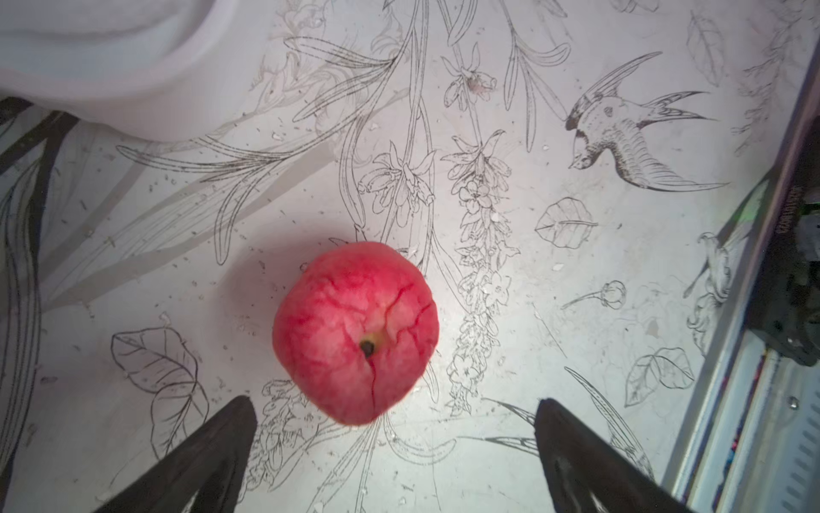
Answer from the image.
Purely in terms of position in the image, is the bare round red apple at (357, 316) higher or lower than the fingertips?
Higher.
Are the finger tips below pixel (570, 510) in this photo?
No.
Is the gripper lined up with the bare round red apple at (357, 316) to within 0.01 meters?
No.
